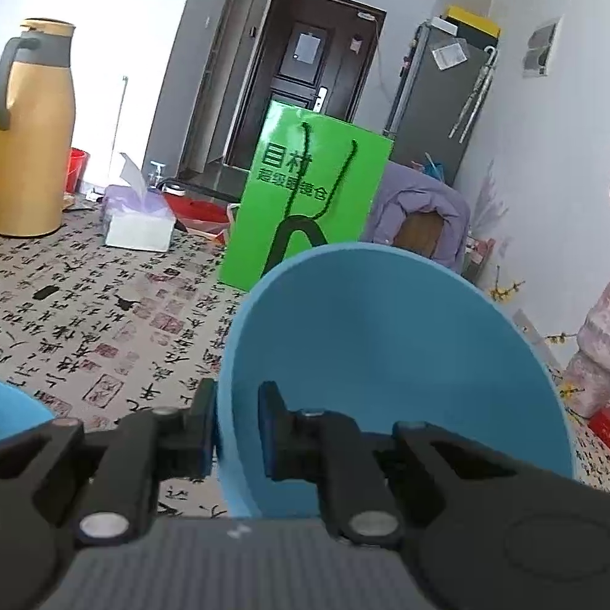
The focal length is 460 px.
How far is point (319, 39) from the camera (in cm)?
450.2
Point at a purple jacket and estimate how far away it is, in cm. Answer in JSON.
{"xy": [406, 191], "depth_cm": 127.3}
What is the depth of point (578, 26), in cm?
147.7
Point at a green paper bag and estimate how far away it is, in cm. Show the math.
Location: (316, 169)
Edge pixels: (244, 189), (362, 228)
Size in pixels = sqrt((362 - 244)^2 + (228 - 189)^2) = 124 px
Real size ≈ 17.5 cm
Distance from the camera = focal length * real size / size in pixels = 460 * 17.5 / 124 = 64.9 cm
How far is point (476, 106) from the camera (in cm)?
278.9
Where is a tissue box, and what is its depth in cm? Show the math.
Location: (135, 222)
Edge pixels: (103, 213), (174, 224)
Size in pixels = sqrt((174 - 103)^2 + (224 - 213)^2) = 72 px
Real size ≈ 11.3 cm
Distance from the camera = focal length * real size / size in pixels = 460 * 11.3 / 72 = 72.2 cm
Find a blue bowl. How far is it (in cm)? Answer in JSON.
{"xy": [375, 333], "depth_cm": 20.1}
